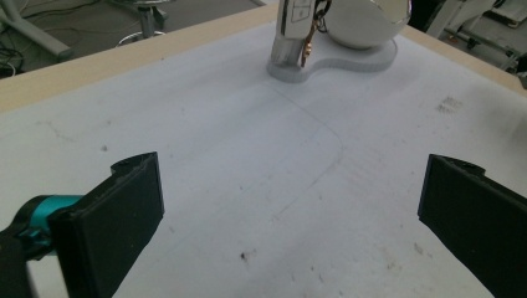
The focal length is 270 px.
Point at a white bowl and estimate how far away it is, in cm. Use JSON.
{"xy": [364, 21], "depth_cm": 34.9}
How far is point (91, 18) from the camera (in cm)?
151.6
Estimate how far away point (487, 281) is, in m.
0.070
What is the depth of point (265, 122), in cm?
29.3
